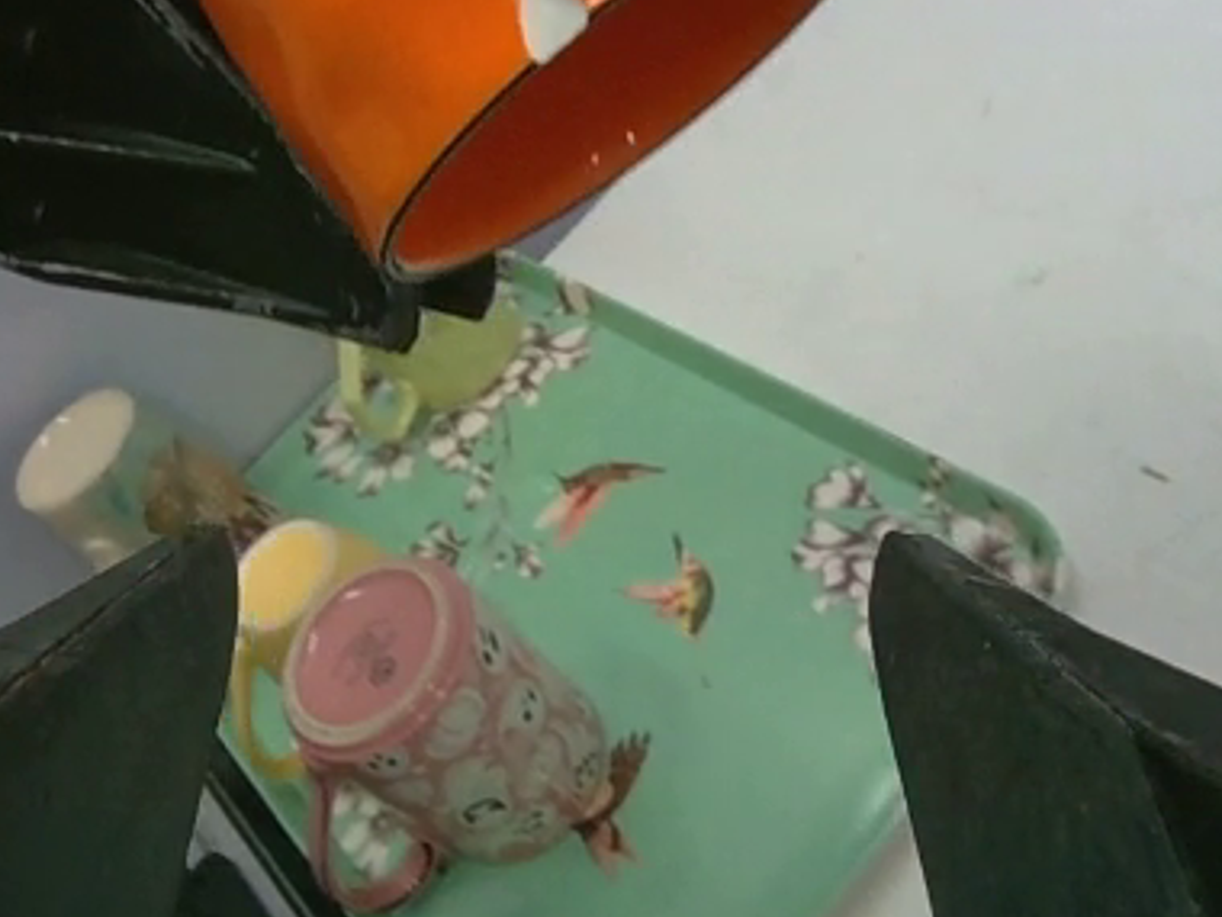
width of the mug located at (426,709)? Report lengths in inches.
4.2 in
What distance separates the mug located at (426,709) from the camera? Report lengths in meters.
0.451 m
